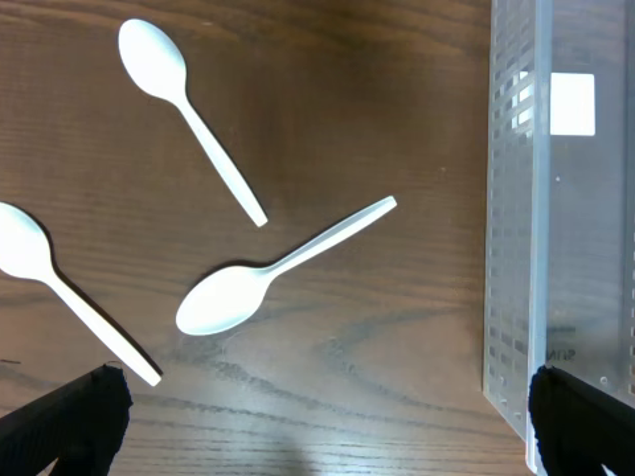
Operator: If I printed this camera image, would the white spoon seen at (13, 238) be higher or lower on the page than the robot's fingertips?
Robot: higher
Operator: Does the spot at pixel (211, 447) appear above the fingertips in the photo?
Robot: no
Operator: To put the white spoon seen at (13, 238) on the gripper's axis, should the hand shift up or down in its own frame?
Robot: down
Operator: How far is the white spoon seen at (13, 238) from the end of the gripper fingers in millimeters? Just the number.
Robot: 286
